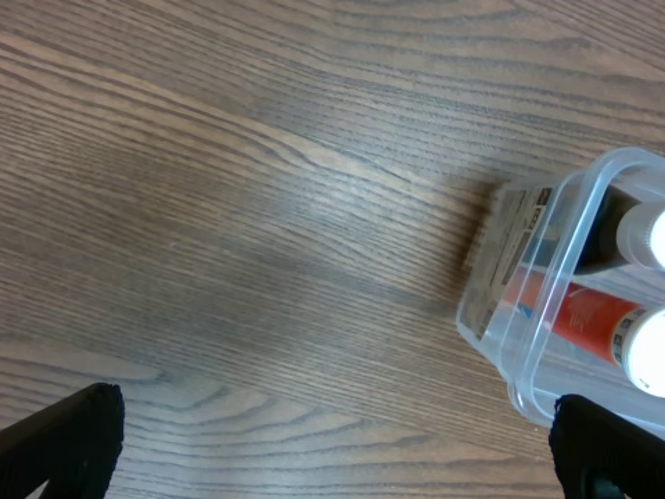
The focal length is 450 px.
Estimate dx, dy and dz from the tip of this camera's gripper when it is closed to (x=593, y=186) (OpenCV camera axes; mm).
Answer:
(115, -62, 101)

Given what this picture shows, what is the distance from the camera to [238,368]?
0.281 meters

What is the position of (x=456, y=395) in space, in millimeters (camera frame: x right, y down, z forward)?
(85, 100, 306)

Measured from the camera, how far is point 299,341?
0.935 feet

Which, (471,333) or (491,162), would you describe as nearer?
(471,333)

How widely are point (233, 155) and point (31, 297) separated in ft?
0.466

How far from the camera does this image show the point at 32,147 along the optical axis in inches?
9.78

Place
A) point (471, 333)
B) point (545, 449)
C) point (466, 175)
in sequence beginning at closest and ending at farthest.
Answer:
point (471, 333), point (466, 175), point (545, 449)

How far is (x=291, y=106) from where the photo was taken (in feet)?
0.873

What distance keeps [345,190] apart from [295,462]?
0.180 metres

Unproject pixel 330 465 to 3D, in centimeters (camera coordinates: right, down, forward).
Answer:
(-0.1, 14.4, 29.9)

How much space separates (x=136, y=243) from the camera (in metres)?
0.263

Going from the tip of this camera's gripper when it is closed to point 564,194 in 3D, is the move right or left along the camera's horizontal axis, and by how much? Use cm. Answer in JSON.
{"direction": "right", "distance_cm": 11.2}

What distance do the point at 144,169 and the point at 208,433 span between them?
0.166 metres

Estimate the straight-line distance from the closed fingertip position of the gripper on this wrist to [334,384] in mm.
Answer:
204

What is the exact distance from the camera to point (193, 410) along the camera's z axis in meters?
0.280

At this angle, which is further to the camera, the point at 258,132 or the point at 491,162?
the point at 491,162

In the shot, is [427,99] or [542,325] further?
[427,99]

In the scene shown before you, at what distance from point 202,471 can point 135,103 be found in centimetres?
22.9

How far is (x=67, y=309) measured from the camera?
26.2 cm

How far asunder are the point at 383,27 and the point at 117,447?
25.7cm

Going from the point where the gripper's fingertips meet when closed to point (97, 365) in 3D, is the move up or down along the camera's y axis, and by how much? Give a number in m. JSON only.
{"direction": "down", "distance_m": 0.035}

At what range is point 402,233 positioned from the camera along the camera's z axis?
286 mm

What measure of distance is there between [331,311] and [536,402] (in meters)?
0.127

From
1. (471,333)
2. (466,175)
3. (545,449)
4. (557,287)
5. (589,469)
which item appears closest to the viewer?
(589,469)

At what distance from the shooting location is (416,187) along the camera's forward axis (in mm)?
283

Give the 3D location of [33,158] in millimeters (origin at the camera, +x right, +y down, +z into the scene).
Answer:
(-166, -50, 249)
